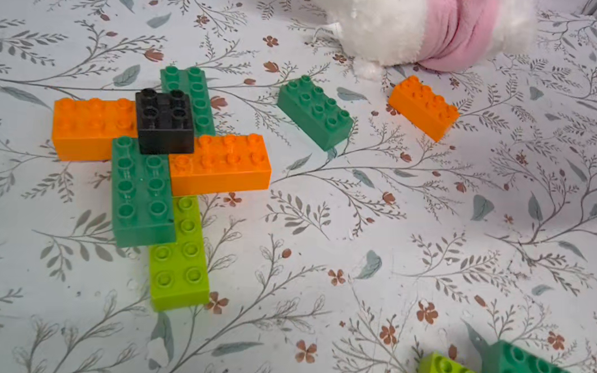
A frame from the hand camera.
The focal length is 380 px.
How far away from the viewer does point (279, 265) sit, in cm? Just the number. 26.1
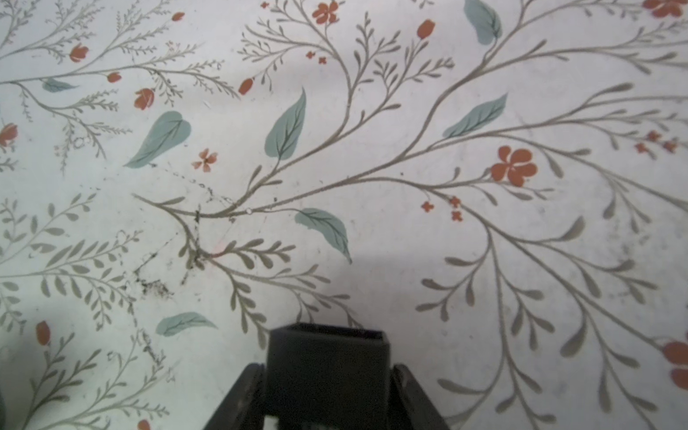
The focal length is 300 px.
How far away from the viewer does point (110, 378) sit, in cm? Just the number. 10.9
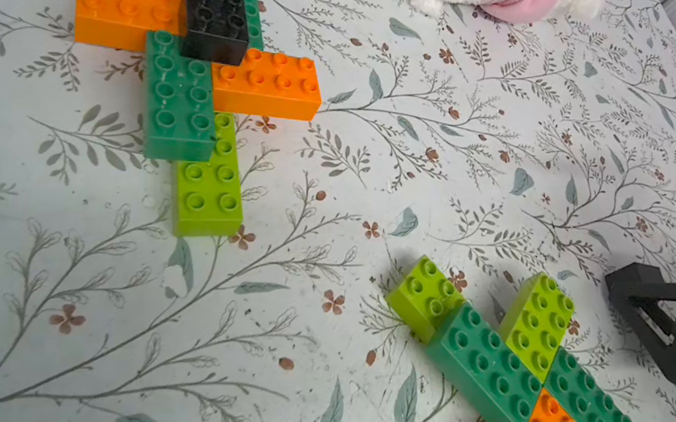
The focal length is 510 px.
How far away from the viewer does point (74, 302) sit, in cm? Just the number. 25.5
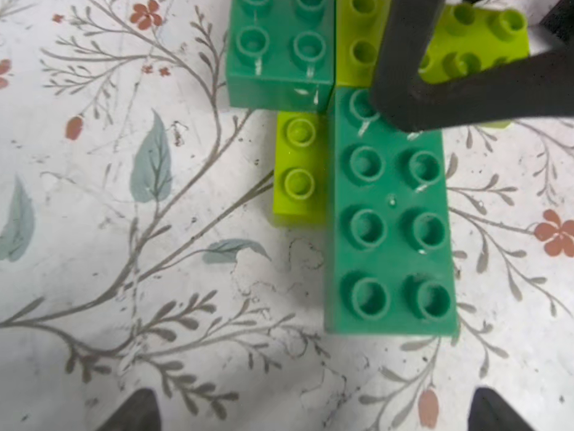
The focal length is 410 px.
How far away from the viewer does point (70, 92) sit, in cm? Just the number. 15.2
